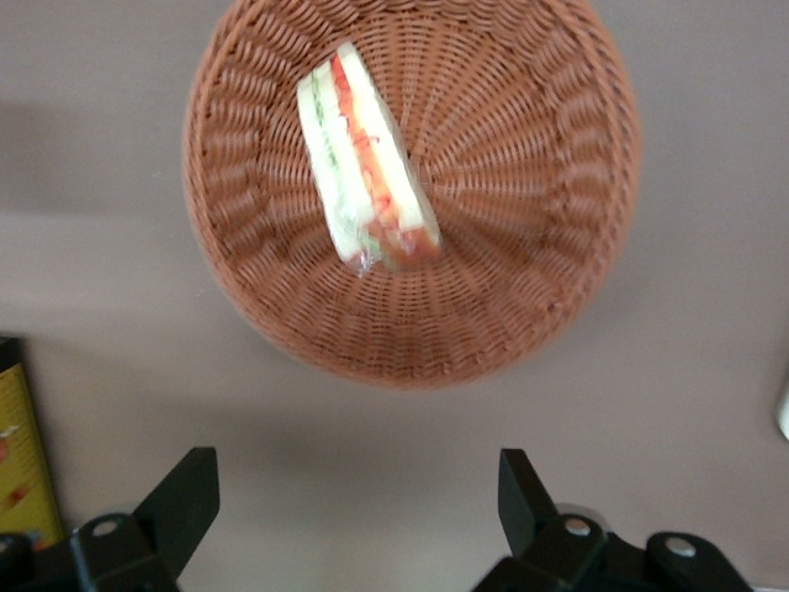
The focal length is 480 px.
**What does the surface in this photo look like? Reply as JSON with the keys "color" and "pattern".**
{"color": "grey", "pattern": "plain"}

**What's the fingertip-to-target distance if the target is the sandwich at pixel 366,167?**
Approximately 16.0 centimetres

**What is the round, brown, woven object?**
A wicker basket

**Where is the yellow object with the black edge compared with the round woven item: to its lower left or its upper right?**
To its lower left

